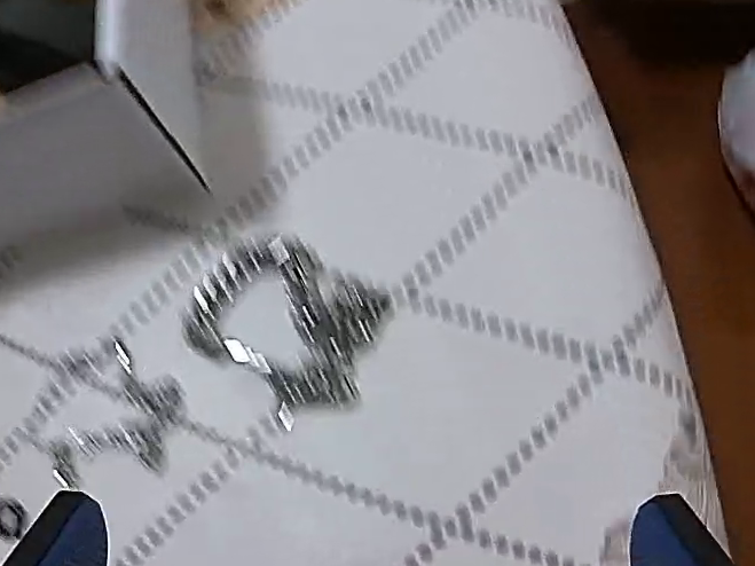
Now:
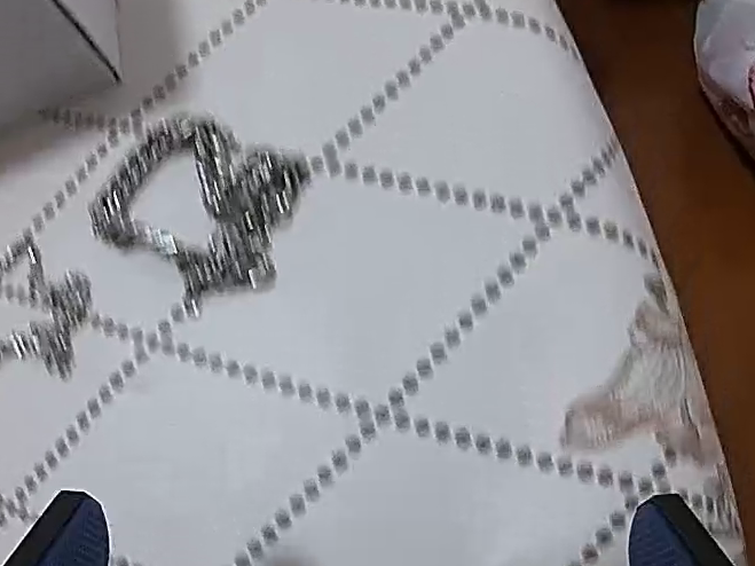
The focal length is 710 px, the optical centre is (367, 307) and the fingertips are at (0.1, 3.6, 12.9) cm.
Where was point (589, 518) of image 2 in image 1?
out of view
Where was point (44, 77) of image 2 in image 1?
[134, 182]
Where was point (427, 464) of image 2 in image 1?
out of view
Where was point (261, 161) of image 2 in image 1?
[347, 289]
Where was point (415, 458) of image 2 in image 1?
[477, 565]
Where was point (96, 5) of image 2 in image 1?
[187, 115]
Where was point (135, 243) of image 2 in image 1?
[227, 357]
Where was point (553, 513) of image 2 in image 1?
out of view
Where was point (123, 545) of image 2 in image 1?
out of view
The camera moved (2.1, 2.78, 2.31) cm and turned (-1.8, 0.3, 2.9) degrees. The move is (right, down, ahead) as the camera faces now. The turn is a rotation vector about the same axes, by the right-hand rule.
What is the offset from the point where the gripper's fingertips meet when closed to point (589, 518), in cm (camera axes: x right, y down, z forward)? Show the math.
Match in image 1: out of view, so can't triangulate
Depth by eye: about 14.9 cm
Right of the camera: about 5.0 cm
Down from the camera: about 4.7 cm
From the fingertips = (right, down, depth) - fingertips = (5.0, 4.7, 14.9) - (0.1, 3.6, 12.9) = (4.9, 1.1, 2.0) cm
Between the fingers? no
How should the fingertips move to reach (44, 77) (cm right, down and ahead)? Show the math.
Match in image 1: (134, 182)
Lens distortion: too large to triangulate
Depth by eye: about 19.3 cm
Right of the camera: about -9.9 cm
Down from the camera: about -7.1 cm
From the fingertips = (right, down, depth) - fingertips = (-9.9, -7.1, 19.3) - (0.1, 3.6, 12.9) = (-10.0, -10.7, 6.4) cm
Between the fingers? no
